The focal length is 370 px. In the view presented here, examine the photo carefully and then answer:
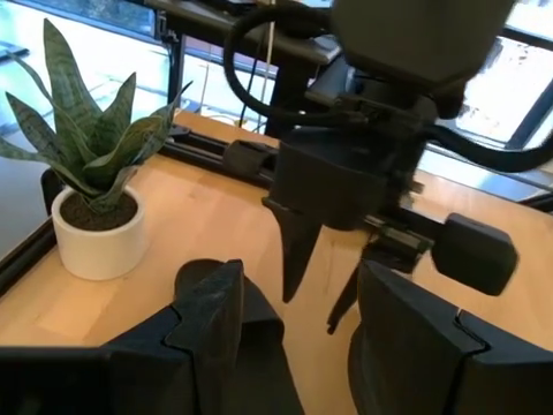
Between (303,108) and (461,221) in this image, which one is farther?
(303,108)

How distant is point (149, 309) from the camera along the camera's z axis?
0.410 meters

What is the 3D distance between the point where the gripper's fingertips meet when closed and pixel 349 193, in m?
0.070

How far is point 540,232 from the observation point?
0.439 metres

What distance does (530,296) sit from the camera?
346mm

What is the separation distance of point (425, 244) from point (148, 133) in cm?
22.3

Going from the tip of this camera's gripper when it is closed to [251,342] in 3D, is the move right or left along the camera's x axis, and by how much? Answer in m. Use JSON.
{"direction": "left", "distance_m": 0.033}

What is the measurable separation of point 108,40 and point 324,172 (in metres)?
3.595

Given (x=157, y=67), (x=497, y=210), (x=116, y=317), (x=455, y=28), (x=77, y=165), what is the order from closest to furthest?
(x=455, y=28) < (x=77, y=165) < (x=116, y=317) < (x=497, y=210) < (x=157, y=67)

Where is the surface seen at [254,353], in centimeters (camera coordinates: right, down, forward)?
(-2.3, 14.6, 37.0)

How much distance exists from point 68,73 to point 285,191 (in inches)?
11.79

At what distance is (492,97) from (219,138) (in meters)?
3.062

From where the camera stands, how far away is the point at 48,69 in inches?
13.76

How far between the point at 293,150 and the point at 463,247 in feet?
0.352

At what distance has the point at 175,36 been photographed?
98.6 centimetres

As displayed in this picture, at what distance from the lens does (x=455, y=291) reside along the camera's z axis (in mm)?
330

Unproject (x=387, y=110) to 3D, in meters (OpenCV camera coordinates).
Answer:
(0.056, -0.049, 0.188)

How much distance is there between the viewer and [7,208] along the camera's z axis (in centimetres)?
168.3

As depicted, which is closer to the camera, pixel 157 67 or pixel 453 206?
pixel 453 206

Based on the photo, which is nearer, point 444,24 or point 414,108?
point 444,24

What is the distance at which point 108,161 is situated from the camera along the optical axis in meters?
0.321

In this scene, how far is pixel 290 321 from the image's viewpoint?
0.442 meters

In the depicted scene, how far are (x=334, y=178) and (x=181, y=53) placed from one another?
1011mm

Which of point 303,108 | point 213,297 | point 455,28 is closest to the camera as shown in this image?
point 213,297

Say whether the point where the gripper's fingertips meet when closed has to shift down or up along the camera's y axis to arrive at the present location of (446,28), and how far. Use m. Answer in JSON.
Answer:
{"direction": "up", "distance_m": 0.082}

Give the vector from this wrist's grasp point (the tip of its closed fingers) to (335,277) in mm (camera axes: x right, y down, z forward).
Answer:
(74, 76, 407)

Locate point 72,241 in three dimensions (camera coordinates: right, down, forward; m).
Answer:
(-0.216, 0.036, 0.387)
